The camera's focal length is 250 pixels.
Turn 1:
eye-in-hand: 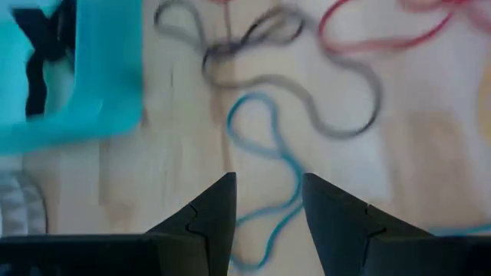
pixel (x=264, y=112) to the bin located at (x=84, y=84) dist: 0.116 meters
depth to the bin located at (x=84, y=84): 0.150 meters
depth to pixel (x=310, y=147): 0.164 meters
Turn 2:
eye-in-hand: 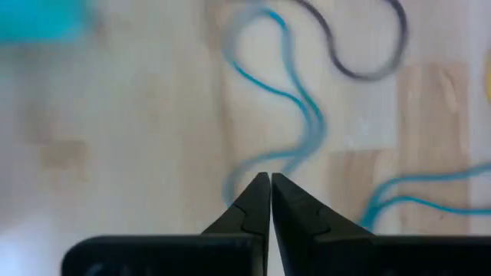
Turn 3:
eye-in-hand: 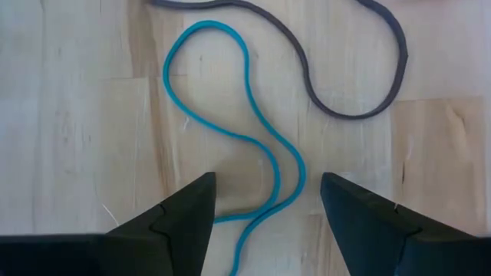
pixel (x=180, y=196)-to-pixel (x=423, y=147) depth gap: 0.033 meters
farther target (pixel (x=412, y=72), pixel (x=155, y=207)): Pixel (x=412, y=72)
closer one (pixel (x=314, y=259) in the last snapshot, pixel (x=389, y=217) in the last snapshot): Pixel (x=389, y=217) in the last snapshot
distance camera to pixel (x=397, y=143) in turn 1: 0.150 meters
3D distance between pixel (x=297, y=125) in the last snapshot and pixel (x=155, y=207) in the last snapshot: 0.070 meters
